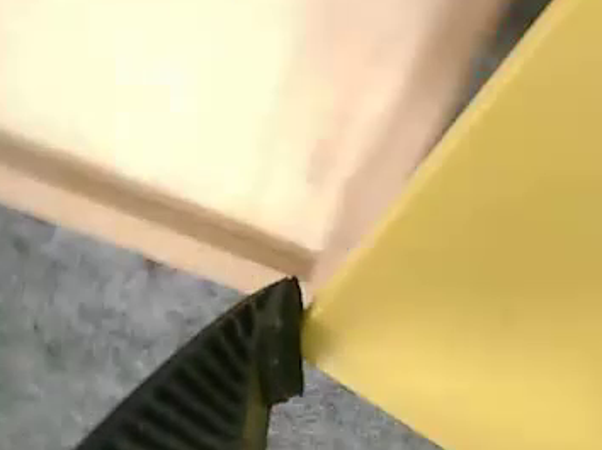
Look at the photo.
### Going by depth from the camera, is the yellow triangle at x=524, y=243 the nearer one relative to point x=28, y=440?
Yes.

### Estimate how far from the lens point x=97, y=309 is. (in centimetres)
Approximately 21.1 centimetres.

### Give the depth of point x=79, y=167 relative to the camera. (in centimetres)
Approximately 18.6 centimetres.

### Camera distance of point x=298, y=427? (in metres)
Approximately 0.224 metres.

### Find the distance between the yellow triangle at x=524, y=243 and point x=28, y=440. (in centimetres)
Approximately 18.5 centimetres.

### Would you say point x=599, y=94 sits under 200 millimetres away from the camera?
Yes.

